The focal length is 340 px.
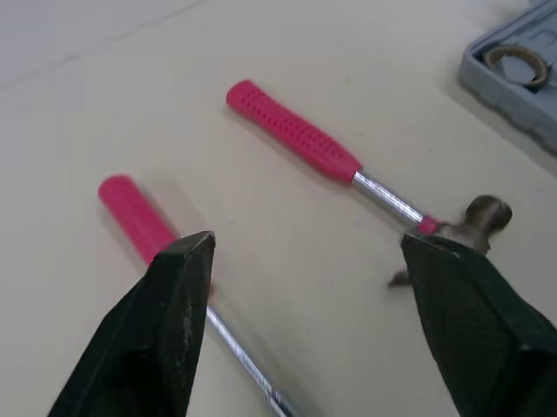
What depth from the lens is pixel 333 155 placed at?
0.20m

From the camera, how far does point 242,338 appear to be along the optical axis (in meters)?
0.17

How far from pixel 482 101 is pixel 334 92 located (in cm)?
10.4

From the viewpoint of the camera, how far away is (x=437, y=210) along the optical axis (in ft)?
0.66

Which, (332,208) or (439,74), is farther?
(439,74)

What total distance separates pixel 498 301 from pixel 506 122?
219mm

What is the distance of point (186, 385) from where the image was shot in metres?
0.07

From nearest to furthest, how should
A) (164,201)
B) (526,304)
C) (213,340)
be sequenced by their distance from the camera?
(526,304), (213,340), (164,201)

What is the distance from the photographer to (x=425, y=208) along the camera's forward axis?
20.0 cm

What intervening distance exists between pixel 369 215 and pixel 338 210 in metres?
0.02

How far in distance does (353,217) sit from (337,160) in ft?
0.11

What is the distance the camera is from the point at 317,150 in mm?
202

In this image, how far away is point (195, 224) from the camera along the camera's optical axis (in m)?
0.20

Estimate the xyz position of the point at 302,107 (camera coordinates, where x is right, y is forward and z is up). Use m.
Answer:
(0.015, 0.237, 0.072)

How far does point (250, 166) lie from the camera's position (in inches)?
8.45

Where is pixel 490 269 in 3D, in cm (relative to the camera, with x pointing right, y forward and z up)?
(4.3, 7.0, -1.2)

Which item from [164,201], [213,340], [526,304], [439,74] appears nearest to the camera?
[526,304]

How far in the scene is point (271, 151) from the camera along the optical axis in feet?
0.72

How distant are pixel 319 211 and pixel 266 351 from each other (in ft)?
0.27

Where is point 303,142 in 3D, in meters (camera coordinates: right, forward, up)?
(0.013, 0.205, 0.041)

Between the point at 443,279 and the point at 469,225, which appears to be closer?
the point at 443,279

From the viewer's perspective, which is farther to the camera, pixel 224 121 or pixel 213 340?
pixel 224 121

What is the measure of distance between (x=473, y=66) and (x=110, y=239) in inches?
10.32
